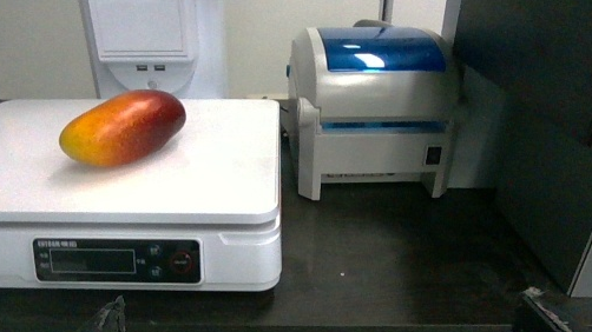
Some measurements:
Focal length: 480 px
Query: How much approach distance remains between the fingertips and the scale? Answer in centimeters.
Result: 28.6 cm
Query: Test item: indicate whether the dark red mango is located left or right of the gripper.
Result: left
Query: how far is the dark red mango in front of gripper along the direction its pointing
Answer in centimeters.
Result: 30.8 cm
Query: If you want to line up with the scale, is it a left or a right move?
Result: left
